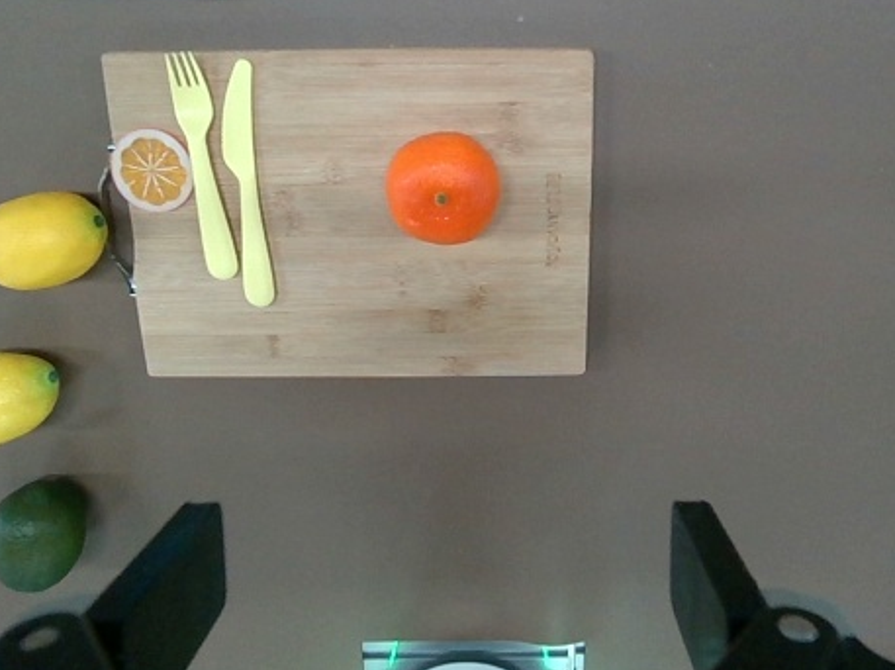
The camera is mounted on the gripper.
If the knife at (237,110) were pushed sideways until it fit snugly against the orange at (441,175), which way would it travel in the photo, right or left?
Right
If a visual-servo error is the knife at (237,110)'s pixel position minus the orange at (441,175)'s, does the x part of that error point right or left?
Left
